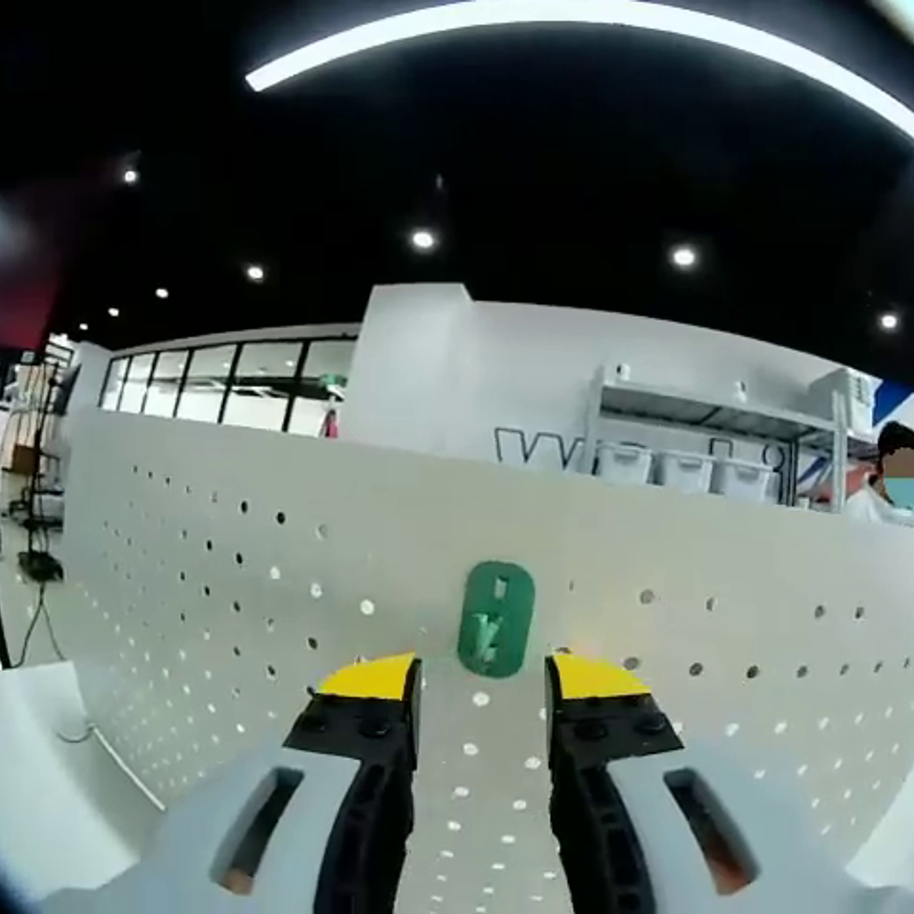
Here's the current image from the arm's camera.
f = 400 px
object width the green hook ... 1.0 inches
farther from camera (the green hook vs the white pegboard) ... the white pegboard
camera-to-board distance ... 4.7 inches
